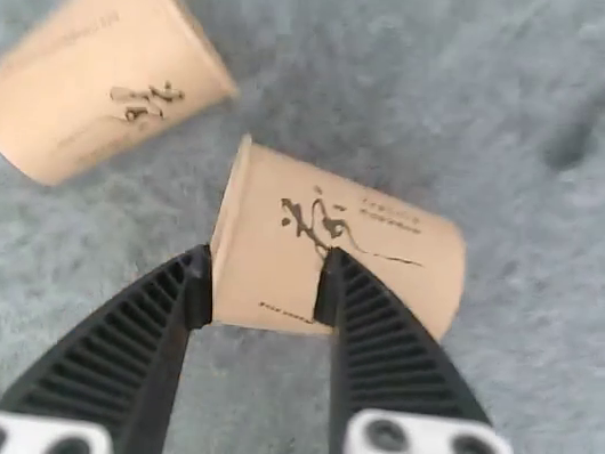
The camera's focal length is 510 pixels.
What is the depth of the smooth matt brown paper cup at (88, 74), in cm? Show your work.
True size ≈ 5.6 cm
Endpoints: (49, 16), (135, 143)
Apparent size = √((135 − 49)² + (143 − 16)²) = 153 px
Distance = focal length × true size / apparent size = 510 × 5.6 / 153 = 18.7 cm
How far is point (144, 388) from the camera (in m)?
0.087
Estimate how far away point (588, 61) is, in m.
0.236
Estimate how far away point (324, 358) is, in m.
0.229
